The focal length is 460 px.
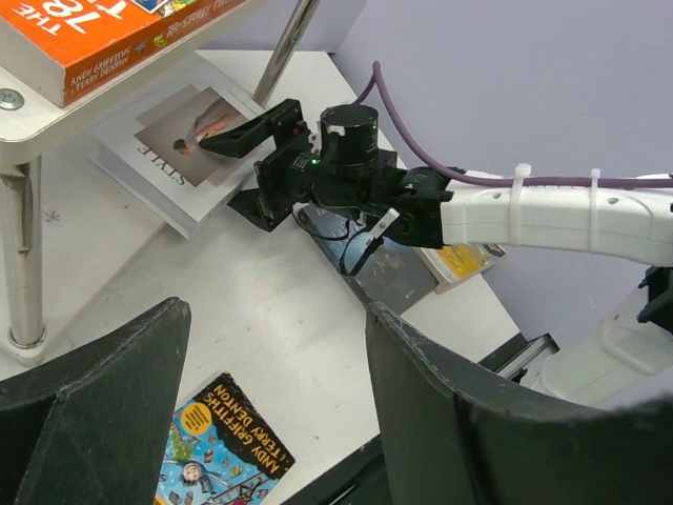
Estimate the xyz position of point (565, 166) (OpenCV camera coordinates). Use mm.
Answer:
(372, -140, 783)

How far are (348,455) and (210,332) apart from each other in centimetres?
22.6

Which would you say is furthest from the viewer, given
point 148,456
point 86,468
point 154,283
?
point 154,283

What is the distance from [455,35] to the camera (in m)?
0.856

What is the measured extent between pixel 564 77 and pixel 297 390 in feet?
2.076

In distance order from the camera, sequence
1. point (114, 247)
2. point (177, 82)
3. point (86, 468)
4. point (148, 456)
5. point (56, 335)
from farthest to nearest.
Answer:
point (177, 82)
point (114, 247)
point (56, 335)
point (148, 456)
point (86, 468)

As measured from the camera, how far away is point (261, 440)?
49.5 centimetres

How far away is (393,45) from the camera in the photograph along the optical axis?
0.952 meters

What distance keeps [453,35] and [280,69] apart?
0.390 meters

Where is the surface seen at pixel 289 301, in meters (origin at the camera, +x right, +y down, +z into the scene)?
(-0.066, 0.068, 0.627)

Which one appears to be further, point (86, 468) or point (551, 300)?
point (551, 300)

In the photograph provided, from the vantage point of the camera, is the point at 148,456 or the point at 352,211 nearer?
the point at 148,456

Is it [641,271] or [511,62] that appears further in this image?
[511,62]

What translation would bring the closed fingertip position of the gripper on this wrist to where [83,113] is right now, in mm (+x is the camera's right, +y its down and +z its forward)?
(-98, -84, 54)

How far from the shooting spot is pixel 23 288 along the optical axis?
29.6 cm

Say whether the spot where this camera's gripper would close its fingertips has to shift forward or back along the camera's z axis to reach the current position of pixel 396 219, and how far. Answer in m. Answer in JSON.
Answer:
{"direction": "forward", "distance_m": 0.296}

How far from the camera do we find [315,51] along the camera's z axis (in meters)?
1.014

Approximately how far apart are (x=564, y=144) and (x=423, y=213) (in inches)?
18.18

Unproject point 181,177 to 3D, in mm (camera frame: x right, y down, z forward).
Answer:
(-179, -86, 509)

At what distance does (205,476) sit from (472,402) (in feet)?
1.499

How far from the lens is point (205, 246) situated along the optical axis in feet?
1.976

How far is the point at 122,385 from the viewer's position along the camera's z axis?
0.088 m

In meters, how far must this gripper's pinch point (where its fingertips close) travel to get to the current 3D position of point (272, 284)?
0.483

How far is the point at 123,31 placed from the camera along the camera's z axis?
20.1 cm

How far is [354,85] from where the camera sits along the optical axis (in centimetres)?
104.6

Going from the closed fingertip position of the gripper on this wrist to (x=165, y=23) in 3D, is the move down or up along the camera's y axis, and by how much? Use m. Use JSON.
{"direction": "up", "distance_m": 0.137}

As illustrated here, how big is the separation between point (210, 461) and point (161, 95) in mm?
435
